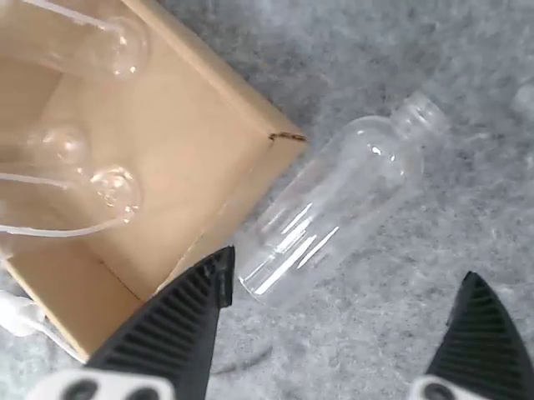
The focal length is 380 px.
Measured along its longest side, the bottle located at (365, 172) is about 0.142 m.
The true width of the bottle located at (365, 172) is 0.048 m.
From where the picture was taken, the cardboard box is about 0.217 m away.
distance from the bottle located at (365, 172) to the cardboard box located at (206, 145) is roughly 0.090 m
